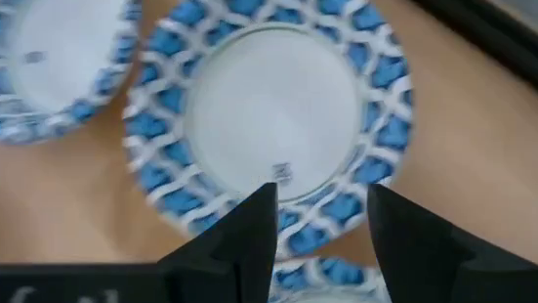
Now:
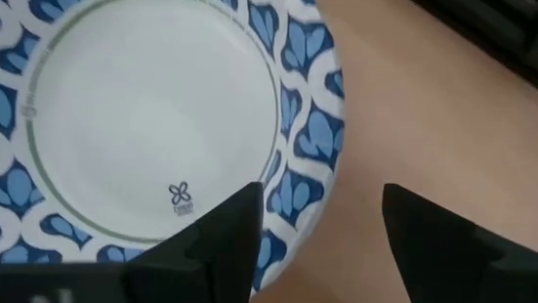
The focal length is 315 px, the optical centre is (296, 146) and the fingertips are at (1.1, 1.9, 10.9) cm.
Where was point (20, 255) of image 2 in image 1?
[182, 196]
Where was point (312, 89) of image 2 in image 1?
[390, 101]
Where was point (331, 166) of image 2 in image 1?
[401, 154]
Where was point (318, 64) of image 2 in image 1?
[397, 85]
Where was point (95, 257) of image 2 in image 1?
[222, 206]
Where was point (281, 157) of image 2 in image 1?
[362, 148]
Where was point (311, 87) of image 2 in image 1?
[389, 100]
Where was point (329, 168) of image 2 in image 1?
[399, 155]
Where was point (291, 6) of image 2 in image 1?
[381, 45]
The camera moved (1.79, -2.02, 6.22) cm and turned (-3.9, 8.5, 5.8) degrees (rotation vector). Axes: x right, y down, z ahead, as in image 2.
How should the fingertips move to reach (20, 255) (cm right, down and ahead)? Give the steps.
In image 1: (182, 196)
Lens distortion: small
Without the rotation = (182, 196) rotated by (3.9, -8.5, -5.8) degrees = (132, 191)
Parallax in x = 132 - 20 = 112 px
Pixels from centre = 132 - 296 = -164 px
Depth = (focal length * move right - pixels from centre * move ahead) / parallax = (315 * 1.79 - (-164) * 6.22) / 112 = (563.85 - (-1020.08)) / 112 = 1583.93 / 112 = 14.1 cm
Right of the camera: about -12.6 cm
Down from the camera: about 5.0 cm
From the fingertips = (right, down, depth) - fingertips = (-12.6, 5.0, 14.1) - (1.1, 1.9, 10.9) = (-13.7, 3.1, 3.2) cm
Between the fingers? no
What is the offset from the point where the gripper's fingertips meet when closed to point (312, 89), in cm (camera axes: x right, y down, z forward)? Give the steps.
In image 1: (390, 101)
Lens distortion: small
Without the rotation = (390, 101) rotated by (3.9, -8.5, -5.8) degrees = (336, 74)
Parallax in x = 336 - 312 = 24 px
Pixels from centre = 336 - 296 = 40 px
Depth = (focal length * move right - pixels from centre * move ahead) / parallax = (315 * 1.79 - 40 * 6.22) / 24 = (563.85 - 248.8) / 24 = 315.05 / 24 = 13.1 cm
Right of the camera = (x - centre x) * depth / focal length = (312 - 296) * 13.1 / 315 = 0.7 cm
Down from the camera = (y - centre y) * depth / focal length = (89 - 146) * 13.1 / 315 = -2.4 cm
From the fingertips = (right, down, depth) - fingertips = (0.7, -2.4, 13.1) - (1.1, 1.9, 10.9) = (-0.4, -4.3, 2.2) cm
Between the fingers? no
